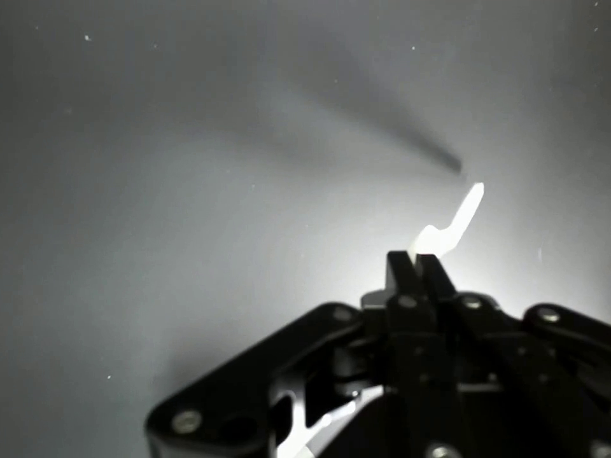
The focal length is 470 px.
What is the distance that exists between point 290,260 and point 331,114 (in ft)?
0.268

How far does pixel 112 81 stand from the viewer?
182mm

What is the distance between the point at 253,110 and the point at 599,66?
23.0cm

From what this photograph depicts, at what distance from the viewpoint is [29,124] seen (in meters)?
0.178

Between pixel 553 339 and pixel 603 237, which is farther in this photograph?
pixel 603 237

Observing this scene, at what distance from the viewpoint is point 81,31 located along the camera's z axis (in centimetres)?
17.1

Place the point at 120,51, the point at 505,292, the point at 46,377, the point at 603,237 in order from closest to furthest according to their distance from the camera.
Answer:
the point at 120,51 → the point at 46,377 → the point at 505,292 → the point at 603,237

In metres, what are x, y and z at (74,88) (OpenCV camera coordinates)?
(-0.085, -0.052, 0.178)

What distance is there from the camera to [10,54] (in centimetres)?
16.6

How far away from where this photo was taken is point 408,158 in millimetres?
258

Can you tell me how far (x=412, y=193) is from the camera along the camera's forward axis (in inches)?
10.66

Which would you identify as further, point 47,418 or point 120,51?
point 47,418

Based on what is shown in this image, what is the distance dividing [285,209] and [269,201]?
0.035 ft

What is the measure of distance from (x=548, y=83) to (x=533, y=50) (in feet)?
0.089

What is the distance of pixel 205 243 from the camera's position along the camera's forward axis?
0.754 ft

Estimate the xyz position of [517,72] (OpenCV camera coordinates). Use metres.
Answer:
(0.122, -0.090, 0.262)

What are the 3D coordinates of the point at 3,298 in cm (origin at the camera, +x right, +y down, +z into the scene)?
(-12.6, 2.9, 20.3)

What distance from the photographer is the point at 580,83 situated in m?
0.288

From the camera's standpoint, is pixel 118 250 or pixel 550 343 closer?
pixel 550 343

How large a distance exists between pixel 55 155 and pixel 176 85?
0.054m

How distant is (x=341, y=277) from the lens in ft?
0.910

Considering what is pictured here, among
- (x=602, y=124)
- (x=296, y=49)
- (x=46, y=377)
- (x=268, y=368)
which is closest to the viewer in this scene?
(x=268, y=368)

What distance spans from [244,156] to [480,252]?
0.628 ft
